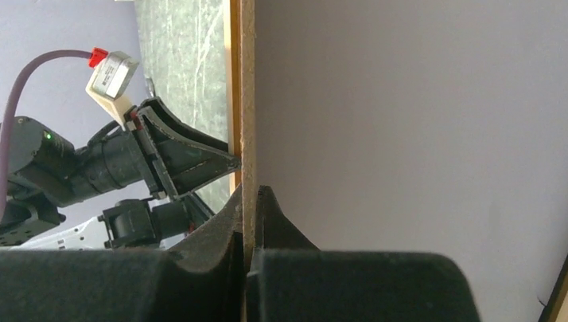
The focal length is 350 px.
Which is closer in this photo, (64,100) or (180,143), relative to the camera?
(180,143)

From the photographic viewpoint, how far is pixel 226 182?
0.485 m

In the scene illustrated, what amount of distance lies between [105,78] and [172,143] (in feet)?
0.297

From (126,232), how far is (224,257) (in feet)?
1.812

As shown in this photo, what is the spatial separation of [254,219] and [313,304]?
70 mm

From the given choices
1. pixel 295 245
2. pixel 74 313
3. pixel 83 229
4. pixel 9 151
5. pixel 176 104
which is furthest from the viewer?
pixel 176 104

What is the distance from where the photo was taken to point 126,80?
12.98 inches

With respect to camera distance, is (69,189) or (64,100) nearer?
(69,189)

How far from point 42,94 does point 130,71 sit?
0.509 metres

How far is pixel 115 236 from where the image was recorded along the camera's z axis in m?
0.551

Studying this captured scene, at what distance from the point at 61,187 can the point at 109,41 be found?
0.518 meters

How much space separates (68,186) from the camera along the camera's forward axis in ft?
1.127

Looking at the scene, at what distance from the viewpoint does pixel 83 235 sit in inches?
21.18

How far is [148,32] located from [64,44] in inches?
7.34

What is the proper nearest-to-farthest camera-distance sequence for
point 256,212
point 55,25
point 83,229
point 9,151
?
point 256,212, point 9,151, point 83,229, point 55,25

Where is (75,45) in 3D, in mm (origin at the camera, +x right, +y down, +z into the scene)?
(-443, -244, 701)

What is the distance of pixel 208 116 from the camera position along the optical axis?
1.603 feet

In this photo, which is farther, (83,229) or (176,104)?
(176,104)

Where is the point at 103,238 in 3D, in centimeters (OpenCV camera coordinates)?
(-28.9, 12.4, 54.4)

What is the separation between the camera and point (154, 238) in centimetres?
58.7

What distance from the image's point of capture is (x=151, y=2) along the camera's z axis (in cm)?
61.3

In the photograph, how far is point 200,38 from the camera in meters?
0.458

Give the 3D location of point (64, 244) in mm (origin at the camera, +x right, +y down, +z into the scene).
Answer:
(-341, 129, 522)
